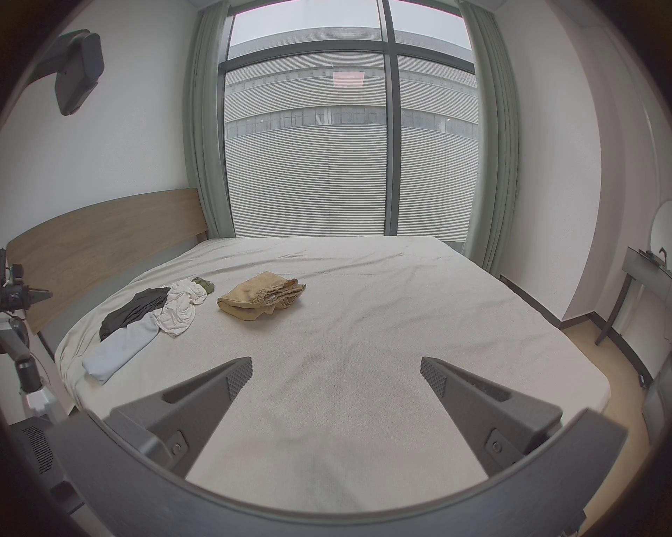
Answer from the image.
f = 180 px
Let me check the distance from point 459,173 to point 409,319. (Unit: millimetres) 1350 mm
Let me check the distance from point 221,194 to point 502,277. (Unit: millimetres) 2494 mm
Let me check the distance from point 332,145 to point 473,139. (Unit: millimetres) 1147 mm
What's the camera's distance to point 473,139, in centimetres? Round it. 102 cm
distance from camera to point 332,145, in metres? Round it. 1.24 m
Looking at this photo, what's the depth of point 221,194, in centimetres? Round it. 127 cm
